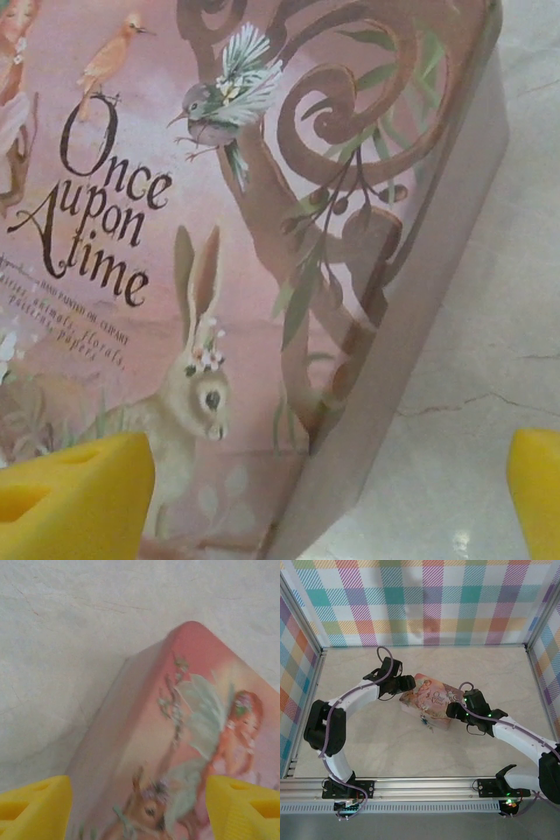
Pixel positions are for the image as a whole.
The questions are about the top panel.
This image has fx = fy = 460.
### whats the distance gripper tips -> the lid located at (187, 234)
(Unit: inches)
That's about 2.7 in.

